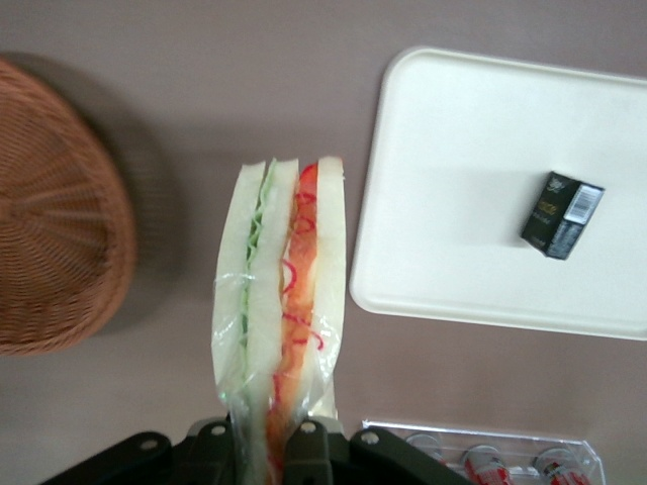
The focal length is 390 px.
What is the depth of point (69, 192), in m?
0.377
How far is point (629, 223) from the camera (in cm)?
40.8
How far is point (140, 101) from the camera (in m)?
0.362
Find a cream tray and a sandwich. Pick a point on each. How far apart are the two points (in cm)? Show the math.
Cream tray: at (475, 152), depth ≈ 37.9 cm
Sandwich: at (284, 293), depth ≈ 14.3 cm
Difference across the image ≈ 19.4 cm
Depth difference = 37.9 - 14.3 = 23.6 cm
Distance = √(difference across the image² + depth difference²) = √(19.4² + 23.6²) = 30.6 cm
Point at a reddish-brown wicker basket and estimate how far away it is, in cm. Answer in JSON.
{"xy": [51, 202], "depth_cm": 38.1}
